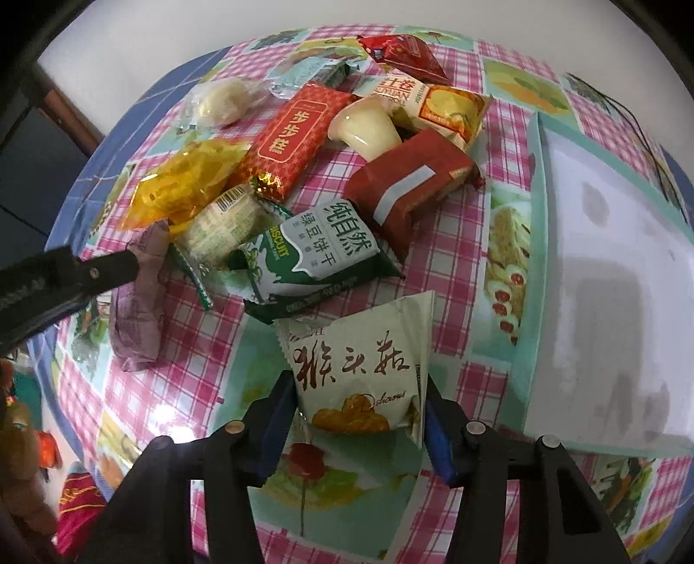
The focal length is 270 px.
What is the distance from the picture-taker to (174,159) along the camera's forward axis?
0.132m

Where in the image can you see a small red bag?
[404,56]

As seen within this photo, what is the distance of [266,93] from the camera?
8.06 inches

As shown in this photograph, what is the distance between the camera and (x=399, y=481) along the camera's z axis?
0.110m

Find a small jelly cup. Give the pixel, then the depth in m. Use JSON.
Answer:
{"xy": [365, 130], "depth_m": 0.141}

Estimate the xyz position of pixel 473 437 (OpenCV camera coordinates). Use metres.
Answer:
(0.038, 0.041, 0.069)

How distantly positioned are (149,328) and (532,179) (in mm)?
267

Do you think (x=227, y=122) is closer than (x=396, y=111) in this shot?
No

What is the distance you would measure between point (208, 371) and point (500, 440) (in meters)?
0.150

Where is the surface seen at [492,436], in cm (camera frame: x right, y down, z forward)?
(4.5, 4.2, 6.9)

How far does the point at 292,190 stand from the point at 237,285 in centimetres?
7.4

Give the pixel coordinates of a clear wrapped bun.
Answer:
[217,104]

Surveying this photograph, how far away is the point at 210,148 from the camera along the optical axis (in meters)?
0.143

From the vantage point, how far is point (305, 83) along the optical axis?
169 millimetres

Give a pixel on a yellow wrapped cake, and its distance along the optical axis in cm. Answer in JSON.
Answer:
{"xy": [182, 190], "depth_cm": 14.4}

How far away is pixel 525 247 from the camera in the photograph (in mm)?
138

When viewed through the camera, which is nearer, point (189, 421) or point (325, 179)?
point (189, 421)

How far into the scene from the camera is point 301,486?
113 mm

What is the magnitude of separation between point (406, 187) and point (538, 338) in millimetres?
99

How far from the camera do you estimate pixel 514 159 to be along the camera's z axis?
0.508 feet

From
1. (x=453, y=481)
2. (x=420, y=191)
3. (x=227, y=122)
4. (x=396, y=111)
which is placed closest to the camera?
(x=453, y=481)
